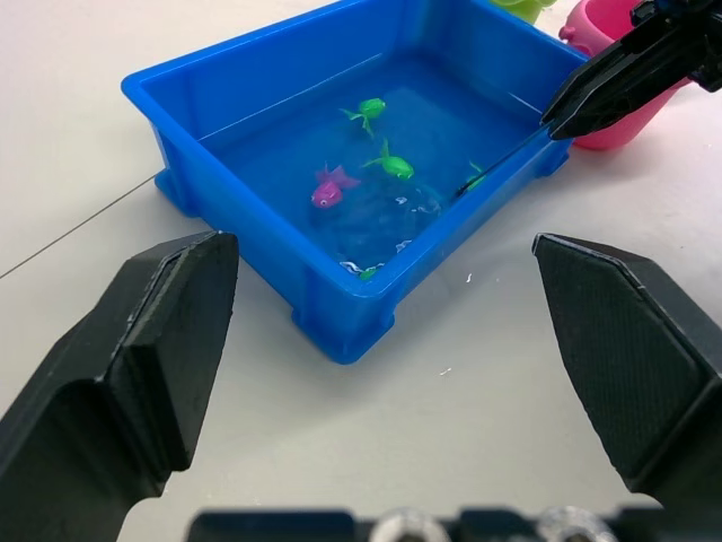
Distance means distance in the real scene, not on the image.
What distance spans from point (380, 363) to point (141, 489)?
0.571 feet

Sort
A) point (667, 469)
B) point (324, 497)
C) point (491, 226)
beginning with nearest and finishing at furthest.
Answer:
point (667, 469)
point (324, 497)
point (491, 226)

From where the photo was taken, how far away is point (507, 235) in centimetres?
28.9

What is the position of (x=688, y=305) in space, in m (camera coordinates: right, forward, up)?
(0.051, 0.066, -0.005)

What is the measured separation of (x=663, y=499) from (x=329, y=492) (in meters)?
0.157

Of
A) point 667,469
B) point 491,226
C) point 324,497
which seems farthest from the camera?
point 491,226

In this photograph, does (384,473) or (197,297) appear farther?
(384,473)

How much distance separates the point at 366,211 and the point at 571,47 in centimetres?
16.1

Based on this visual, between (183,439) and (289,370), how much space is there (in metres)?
0.161

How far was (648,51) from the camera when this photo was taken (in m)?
0.191

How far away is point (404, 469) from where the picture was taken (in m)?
0.204

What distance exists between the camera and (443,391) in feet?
0.747

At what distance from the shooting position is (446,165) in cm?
30.4

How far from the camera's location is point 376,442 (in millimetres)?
210

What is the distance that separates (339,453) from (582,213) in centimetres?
23.5

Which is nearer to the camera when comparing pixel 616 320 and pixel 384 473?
pixel 616 320

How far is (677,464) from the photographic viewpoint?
0.200ft

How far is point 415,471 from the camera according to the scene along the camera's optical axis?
0.204 metres

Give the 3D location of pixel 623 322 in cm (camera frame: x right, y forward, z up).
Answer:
(4.1, 6.8, -0.8)

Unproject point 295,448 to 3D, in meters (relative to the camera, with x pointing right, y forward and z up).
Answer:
(-0.029, 0.203, -0.082)

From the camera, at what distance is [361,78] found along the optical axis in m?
0.335

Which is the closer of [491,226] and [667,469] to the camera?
[667,469]

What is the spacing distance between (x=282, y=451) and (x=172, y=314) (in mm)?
159
